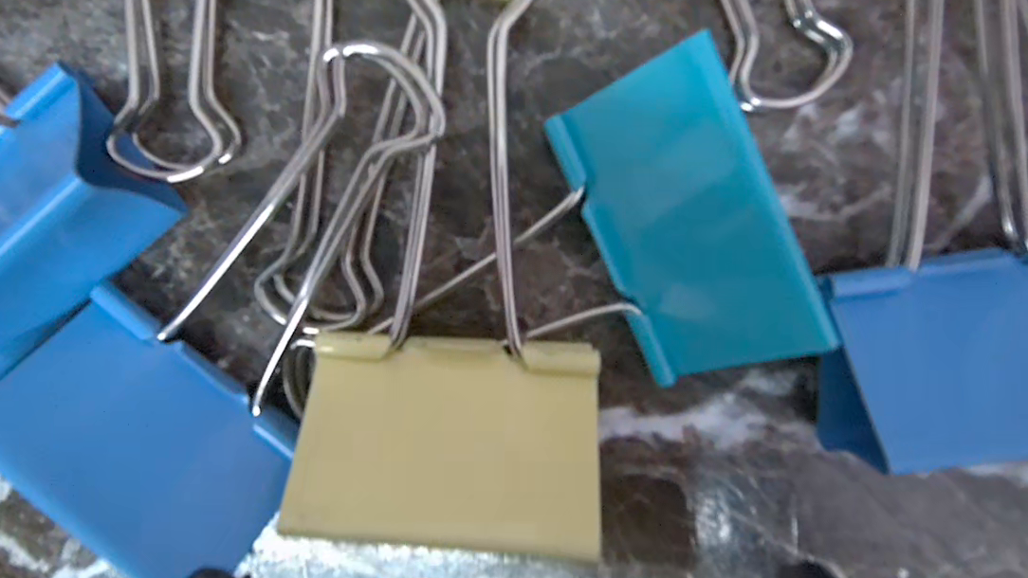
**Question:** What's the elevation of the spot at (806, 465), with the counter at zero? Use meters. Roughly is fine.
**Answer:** It's 0.00 metres up.

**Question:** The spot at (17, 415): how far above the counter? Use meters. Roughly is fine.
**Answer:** It's 0.02 metres up.

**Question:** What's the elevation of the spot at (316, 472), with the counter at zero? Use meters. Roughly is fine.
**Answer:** Its height is 0.02 metres.

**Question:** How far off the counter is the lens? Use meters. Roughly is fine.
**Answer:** It's 0.12 metres up.

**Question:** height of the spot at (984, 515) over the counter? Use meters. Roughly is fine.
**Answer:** Its height is 0.00 metres.

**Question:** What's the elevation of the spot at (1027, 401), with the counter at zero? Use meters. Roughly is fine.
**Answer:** Its height is 0.02 metres.

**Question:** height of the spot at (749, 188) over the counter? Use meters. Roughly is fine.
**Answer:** It's 0.02 metres up.

